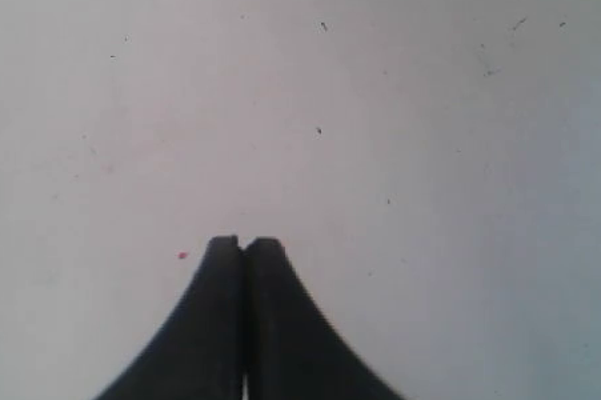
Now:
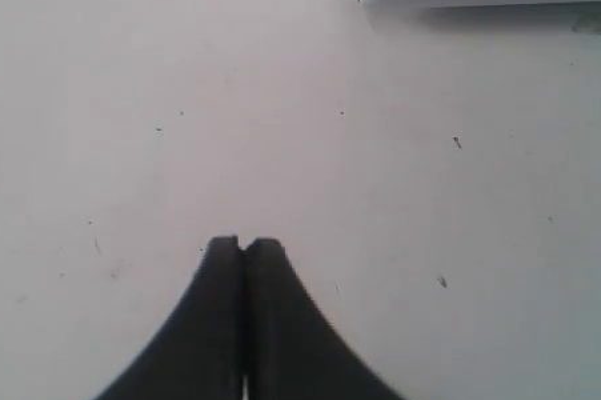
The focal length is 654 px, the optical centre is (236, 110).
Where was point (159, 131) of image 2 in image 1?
[112, 56]
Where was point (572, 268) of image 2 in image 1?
[394, 106]
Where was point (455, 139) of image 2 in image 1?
[322, 24]
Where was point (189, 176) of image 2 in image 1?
[142, 88]
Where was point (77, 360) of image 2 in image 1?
[101, 225]
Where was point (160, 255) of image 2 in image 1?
[135, 149]
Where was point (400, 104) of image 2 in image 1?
[282, 1]
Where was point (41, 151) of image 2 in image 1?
[32, 88]
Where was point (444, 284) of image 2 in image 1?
[317, 132]
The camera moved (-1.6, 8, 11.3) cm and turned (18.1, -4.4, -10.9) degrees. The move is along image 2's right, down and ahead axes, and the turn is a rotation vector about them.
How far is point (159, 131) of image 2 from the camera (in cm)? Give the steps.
In image 1: (112, 56)
Lens distortion: small
With the camera's turn undone = (112, 56) rotated by (-18.1, 4.4, 10.9) degrees = (154, 246)
Disparity in y = 246 - 131 = 115 px
Pixels from centre = 246 - 110 = 136 px
Depth = (focal length * move down - pixels from centre * move ahead) / disparity = (654 * 8 - 136 * 11.3) / 115 = (5232 - 1536.8) / 115 = 3695.2 / 115 = 32.1 cm
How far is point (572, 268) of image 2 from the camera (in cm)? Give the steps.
In image 1: (394, 106)
Lens distortion: small
With the camera's turn undone = (394, 106) rotated by (-18.1, 4.4, 10.9) degrees = (436, 359)
Disparity in x = 436 - 572 = -136 px
Pixels from centre = 436 - 236 = 200 px
Depth = (focal length * move right - pixels from centre * move ahead) / disparity = (654 * (-1.6) - 200 * 11.3) / (-136) = (-1046.4 - 2260) / (-136) = -3306.4 / (-136) = 24.3 cm
